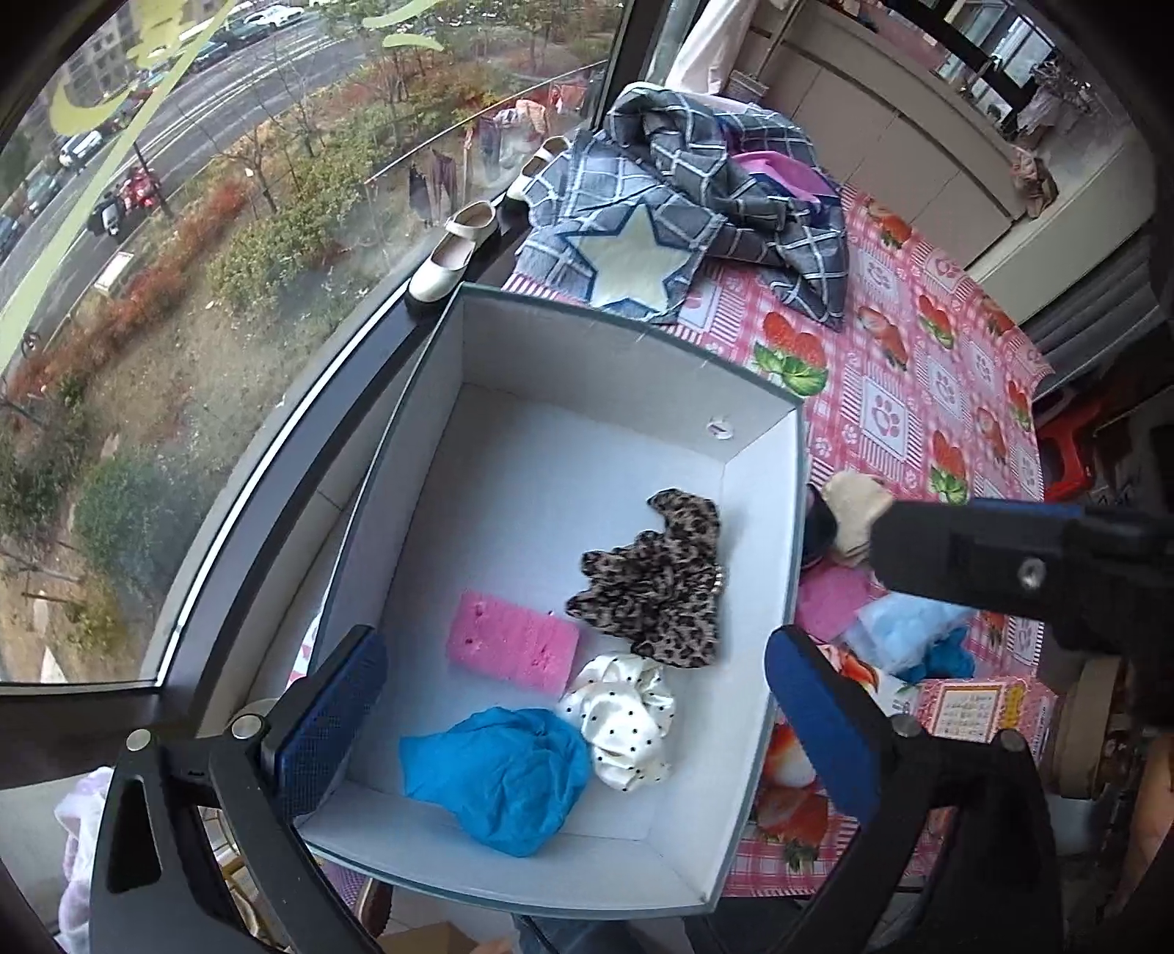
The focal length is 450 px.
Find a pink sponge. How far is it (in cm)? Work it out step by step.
Position in the image: (514, 643)
Endpoints: (451, 623), (572, 662)
Size in the image = √((572 - 451)² + (662 - 623)²) = 127 px
Actual size ≈ 7.2 cm
Depth = focal length × actual size / size in the image = 450 × 7.2 / 127 = 25.5 cm
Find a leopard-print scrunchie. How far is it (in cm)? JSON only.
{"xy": [654, 588], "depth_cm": 25.9}
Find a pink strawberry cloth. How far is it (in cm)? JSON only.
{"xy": [903, 368], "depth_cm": 40.9}
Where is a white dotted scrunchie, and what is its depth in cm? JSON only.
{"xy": [624, 716], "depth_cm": 20.9}
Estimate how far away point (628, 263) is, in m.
0.342
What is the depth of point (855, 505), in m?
0.280
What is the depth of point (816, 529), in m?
0.271
